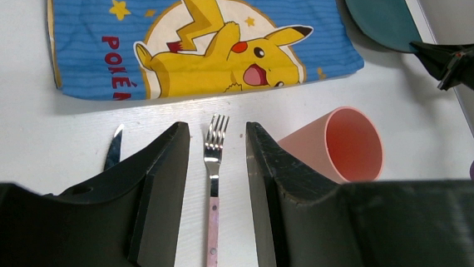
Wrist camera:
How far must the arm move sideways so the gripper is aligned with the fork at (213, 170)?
Left by 1.2 cm
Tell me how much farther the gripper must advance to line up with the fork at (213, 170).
9.5 cm
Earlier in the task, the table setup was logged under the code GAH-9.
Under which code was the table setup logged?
The table setup was logged under the code GAH-9.
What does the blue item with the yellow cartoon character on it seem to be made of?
Fabric
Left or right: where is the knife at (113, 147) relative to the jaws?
Left
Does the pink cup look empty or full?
The pink cup looks empty.
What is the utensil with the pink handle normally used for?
Eating food
